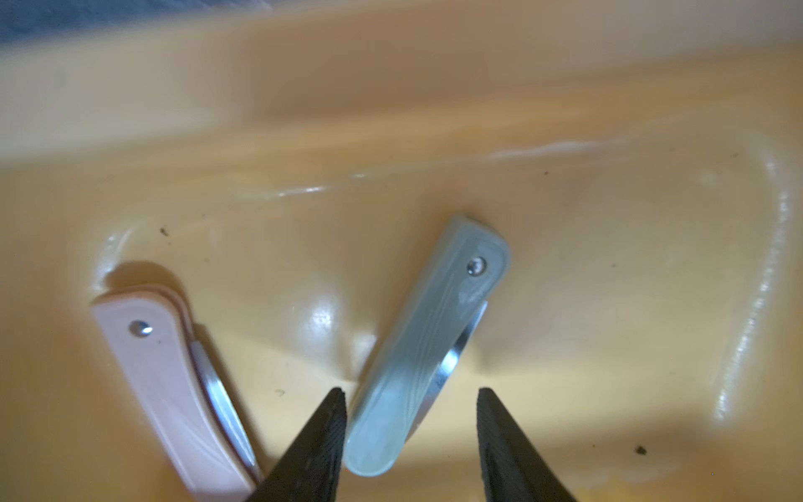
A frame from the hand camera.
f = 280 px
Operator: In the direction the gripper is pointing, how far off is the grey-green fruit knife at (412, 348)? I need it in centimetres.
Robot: 0.7 centimetres
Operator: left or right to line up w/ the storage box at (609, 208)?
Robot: Right
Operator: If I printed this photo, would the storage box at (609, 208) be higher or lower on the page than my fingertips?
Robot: Higher
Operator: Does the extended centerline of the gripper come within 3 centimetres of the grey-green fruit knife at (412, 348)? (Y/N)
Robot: Y
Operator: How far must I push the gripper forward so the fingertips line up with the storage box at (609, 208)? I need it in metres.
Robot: 0.025 metres
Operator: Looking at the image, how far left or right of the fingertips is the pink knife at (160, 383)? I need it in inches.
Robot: Left: 3.4 inches
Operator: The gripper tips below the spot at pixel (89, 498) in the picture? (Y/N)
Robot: N
